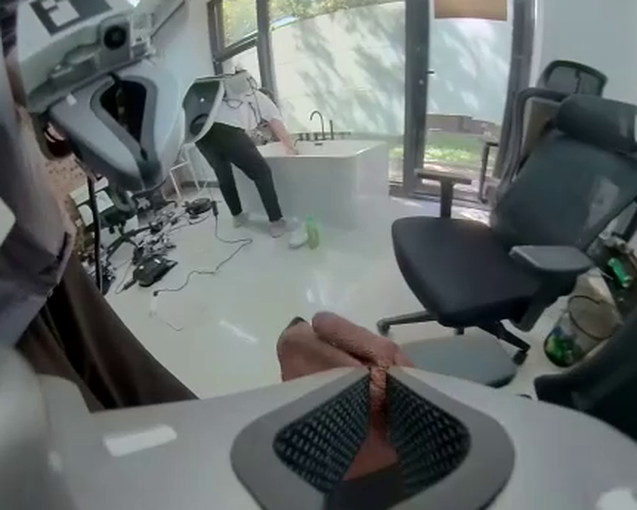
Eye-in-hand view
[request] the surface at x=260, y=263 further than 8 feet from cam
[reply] no
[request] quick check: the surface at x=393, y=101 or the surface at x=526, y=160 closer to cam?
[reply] surface at x=526, y=160
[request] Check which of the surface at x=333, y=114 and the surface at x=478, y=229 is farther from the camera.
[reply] surface at x=333, y=114
